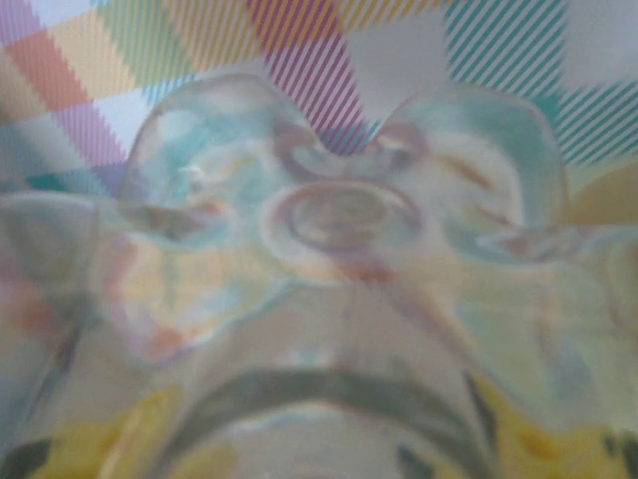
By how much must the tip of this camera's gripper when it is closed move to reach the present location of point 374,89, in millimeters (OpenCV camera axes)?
(57, -182, 286)

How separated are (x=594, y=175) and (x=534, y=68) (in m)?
0.103

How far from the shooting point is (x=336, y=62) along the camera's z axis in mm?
374

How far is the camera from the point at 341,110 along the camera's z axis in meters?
0.404

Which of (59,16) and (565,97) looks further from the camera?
(59,16)

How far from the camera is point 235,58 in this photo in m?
0.403

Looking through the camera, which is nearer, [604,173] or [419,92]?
[604,173]

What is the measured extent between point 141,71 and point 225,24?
0.435ft

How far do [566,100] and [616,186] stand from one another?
0.291 feet

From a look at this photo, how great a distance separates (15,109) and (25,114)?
0.62 inches

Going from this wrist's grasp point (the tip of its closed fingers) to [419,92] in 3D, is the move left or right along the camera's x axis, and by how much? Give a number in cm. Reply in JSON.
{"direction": "right", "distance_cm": 9.7}

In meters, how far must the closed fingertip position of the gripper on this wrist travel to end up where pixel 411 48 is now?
0.336

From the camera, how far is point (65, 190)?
0.650 metres

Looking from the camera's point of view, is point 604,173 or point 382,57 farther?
point 382,57

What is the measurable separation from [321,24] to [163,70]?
0.640 ft

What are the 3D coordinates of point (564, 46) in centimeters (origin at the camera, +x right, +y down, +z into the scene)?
(20.0, -15.5, 30.9)

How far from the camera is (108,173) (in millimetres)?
586

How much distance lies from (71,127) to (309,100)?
1.198ft

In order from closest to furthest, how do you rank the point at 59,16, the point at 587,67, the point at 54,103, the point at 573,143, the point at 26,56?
the point at 587,67 < the point at 573,143 < the point at 59,16 < the point at 26,56 < the point at 54,103

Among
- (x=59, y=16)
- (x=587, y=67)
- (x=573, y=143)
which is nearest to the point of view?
(x=587, y=67)

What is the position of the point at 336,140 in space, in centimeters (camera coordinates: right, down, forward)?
(2.4, -11.0, 42.9)

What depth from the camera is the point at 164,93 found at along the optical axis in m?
0.458

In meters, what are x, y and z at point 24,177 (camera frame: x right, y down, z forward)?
(-0.495, -0.109, 0.662)

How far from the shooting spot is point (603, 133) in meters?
0.340

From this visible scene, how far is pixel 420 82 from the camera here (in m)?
0.361

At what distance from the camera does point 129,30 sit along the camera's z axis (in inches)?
16.56
